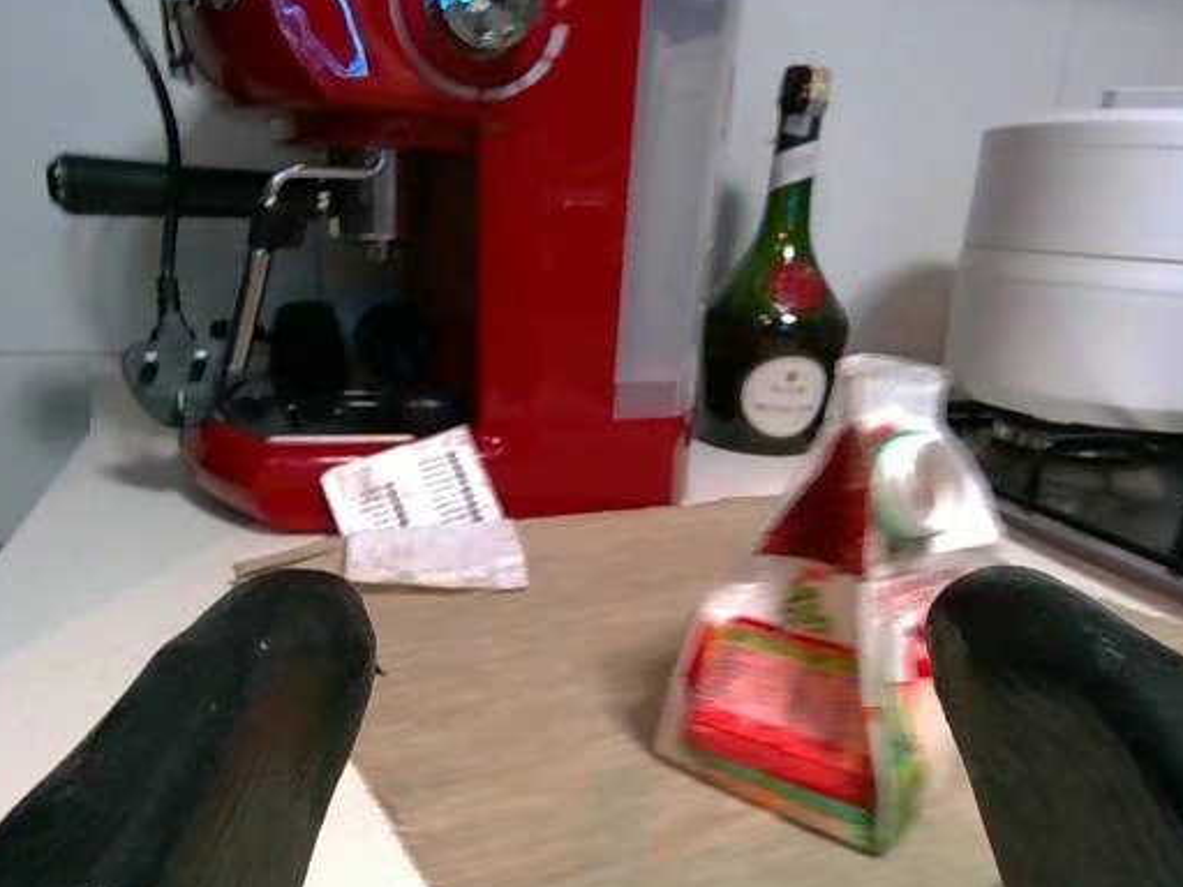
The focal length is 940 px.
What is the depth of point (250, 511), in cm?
44.5
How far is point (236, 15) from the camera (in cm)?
38.2
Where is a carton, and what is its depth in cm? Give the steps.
Position in the image: (832, 645)
Edges: (767, 809), (942, 381)
Size in pixels = √((942 - 767)² + (809 - 381)²) = 462 px
Actual size ≈ 13.1 cm
Distance = focal length · actual size / size in pixels = 940 · 13.1 / 462 = 26.7 cm
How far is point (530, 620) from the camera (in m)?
0.366
